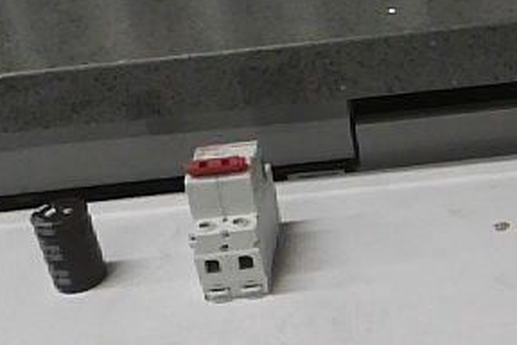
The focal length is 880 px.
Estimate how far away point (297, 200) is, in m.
0.57
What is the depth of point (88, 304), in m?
0.49
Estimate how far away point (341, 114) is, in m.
0.58
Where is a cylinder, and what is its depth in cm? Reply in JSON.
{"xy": [63, 229], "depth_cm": 48.3}
